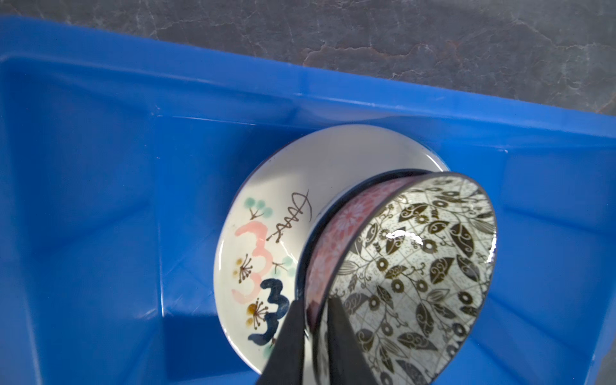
From the viewpoint of the camera, is the leaf-print bowl located at (401, 255) to the right or left of the plate located at (285, 195)?
[A] right
[B] left
Answer: A
Say whether the plate located at (285, 195) appears up or down from the leaf-print bowl located at (401, 255) in the image.
[A] down
[B] up
Answer: B
